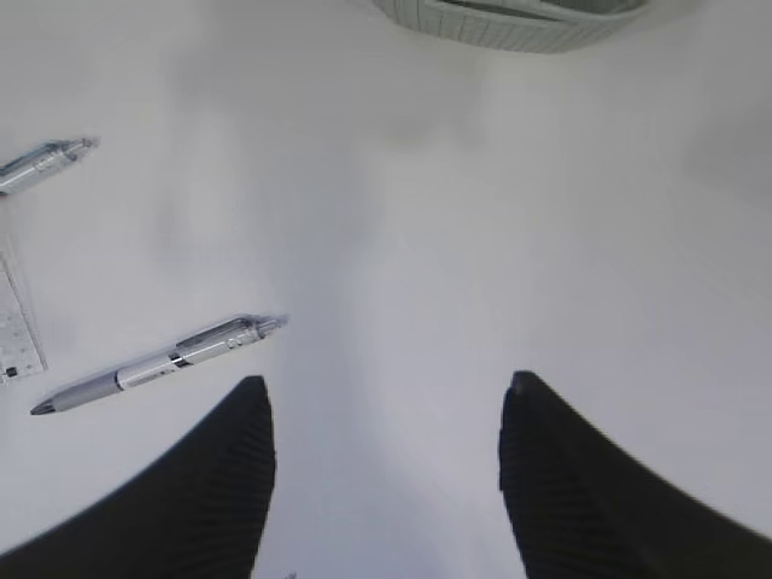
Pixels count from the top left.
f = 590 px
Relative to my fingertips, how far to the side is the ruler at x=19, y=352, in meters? 0.206 meters left.
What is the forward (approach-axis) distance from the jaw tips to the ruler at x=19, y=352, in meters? 0.199 meters.
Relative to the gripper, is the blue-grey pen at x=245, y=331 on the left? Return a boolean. True
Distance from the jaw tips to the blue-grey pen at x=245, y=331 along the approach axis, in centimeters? 19.2 centimeters.
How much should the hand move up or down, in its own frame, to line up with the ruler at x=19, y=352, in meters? 0.115 meters down.
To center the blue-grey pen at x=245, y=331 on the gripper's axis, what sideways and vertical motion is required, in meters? 0.074 meters left, 0.098 meters down.
